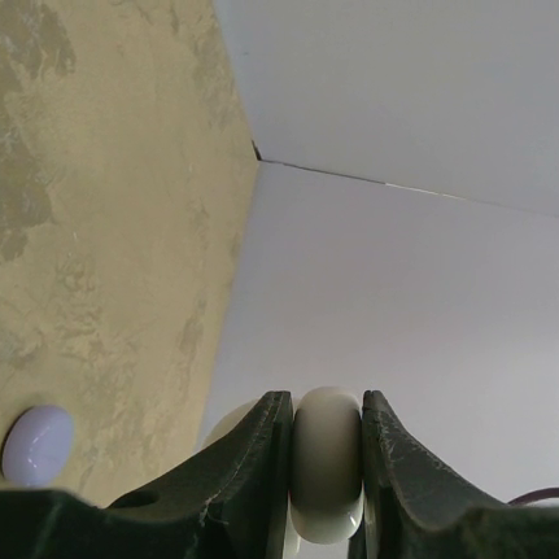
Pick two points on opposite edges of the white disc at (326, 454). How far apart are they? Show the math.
Real size ≈ 4.3 cm
Opposite edges: (326, 388), (326, 542)
Size in the image = 542 − 388 = 154 px
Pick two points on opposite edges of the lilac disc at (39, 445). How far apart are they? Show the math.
Real size ≈ 4.0 cm
Opposite edges: (7, 435), (68, 455)
Size in the image = √((68 − 7)² + (455 − 435)²) = 64 px
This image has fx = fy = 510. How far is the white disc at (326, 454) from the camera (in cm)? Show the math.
Depth = focal length × real size / size in the image = 510 × 4.3 / 154 = 14.2 cm
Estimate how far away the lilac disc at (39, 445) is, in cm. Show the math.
Depth = focal length × real size / size in the image = 510 × 4.0 / 64 = 31.9 cm
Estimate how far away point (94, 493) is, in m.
0.42
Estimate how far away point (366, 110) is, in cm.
65.9
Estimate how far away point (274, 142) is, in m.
0.78
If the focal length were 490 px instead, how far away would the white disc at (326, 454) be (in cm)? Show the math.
Depth = focal length × real size / size in the image = 490 × 4.3 / 154 = 13.7 cm
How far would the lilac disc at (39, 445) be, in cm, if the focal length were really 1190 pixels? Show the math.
Depth = focal length × real size / size in the image = 1190 × 4.0 / 64 = 74.4 cm
